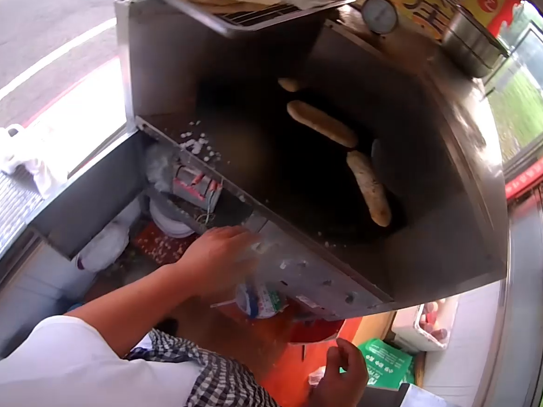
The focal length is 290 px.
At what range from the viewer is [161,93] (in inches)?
26.09

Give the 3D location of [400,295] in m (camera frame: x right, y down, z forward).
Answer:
(0.348, 0.241, 0.681)

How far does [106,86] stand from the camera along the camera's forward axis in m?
0.983

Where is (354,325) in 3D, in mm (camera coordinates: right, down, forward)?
(572, 802, 1734)

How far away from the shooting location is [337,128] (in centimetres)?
79.3

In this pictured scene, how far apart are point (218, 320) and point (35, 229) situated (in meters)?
0.915

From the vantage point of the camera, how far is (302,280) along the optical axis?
85.3 cm

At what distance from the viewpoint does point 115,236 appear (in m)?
0.951

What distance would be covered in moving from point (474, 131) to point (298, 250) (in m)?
0.563

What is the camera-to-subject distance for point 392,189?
0.763 meters

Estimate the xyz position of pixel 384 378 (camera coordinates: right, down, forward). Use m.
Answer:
(0.737, 1.066, 1.431)

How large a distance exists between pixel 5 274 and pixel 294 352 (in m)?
1.446

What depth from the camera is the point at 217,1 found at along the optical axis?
1.283ft

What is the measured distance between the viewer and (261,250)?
89.5 cm

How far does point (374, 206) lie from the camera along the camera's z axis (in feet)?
2.284

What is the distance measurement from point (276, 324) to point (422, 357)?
115.5cm
